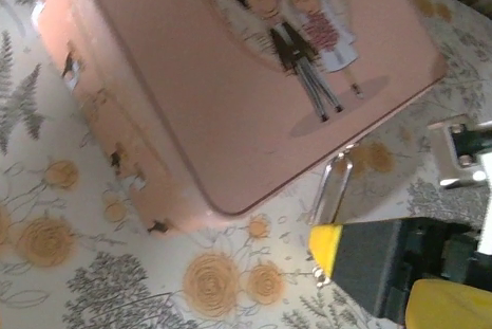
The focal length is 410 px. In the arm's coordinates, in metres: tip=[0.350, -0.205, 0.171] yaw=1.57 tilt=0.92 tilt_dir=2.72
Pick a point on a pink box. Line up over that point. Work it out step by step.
Pink box: at (230, 40)
Where the gripper would land: (65, 310)
Offset right in the image: about 0.055 m
Offset up in the image: about 0.133 m
Image right, in the arm's axes = (cos(yaw), sin(yaw)) = (cos(1.57), sin(1.57)) = (0.001, 1.000)
Image up, in the arm's axes = (-sin(yaw), cos(yaw)) = (-1.000, 0.001)
Move = offset right * image right + offset up * image up = 0.055 * (0.001, 1.000) + 0.133 * (-1.000, 0.001) = (-0.133, 0.055) m
Target = tip + move = (0.350, -0.205) + (-0.133, 0.055) = (0.217, -0.150) m
Distance to move = sqrt((-0.133)^2 + 0.055^2) = 0.144 m
Lined up before moving (within 0.02 m)? 0.144 >= 0.02, so no
